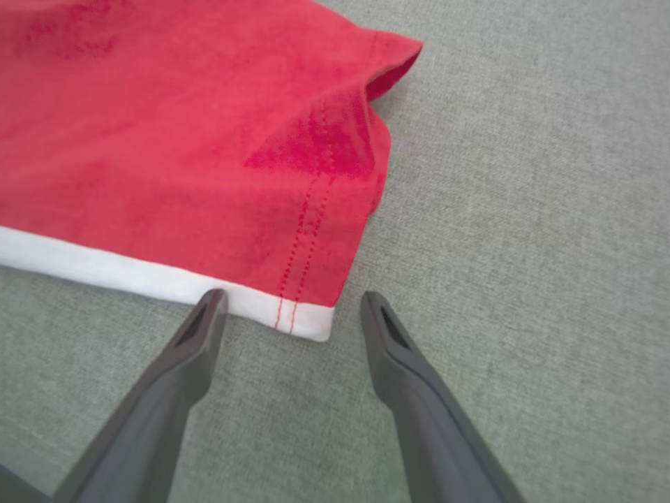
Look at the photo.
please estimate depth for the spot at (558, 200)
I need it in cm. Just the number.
12.5
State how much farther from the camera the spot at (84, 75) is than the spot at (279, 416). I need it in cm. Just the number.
2.3
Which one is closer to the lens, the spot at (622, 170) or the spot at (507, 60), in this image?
spot at (622, 170)
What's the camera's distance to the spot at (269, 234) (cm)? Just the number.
10.4
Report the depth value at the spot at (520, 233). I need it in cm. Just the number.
11.9
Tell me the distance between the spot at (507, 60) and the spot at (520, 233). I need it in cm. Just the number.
8.4
